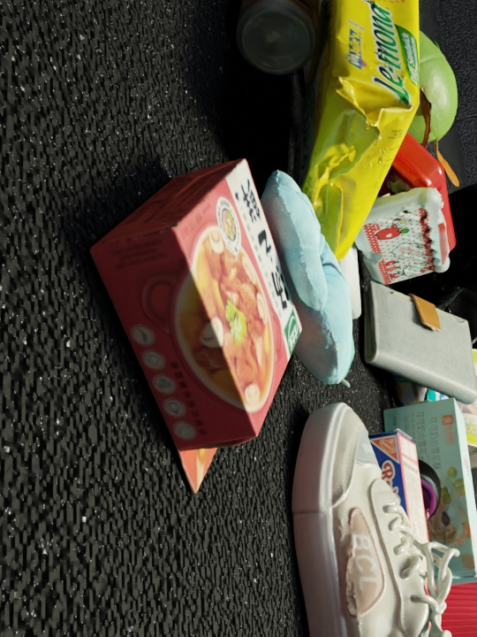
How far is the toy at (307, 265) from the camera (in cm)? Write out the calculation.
Edges: (284, 172), (331, 384)
True span ≈ 13.7 cm
Span in the image = √((331 − 284)² + (384 − 172)²) = 217 px
Focal length ≈ 810 px
Depth = focal length × true span / span in the image = 810 × 13.7 / 217 = 51.1 cm
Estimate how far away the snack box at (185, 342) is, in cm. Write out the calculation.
Edges: (156, 193), (259, 433)
True span ≈ 12.8 cm
Span in the image = √((259 − 156)² + (433 − 193)²) = 261 px
Depth = focal length × true span / span in the image = 810 × 12.8 / 261 = 39.7 cm
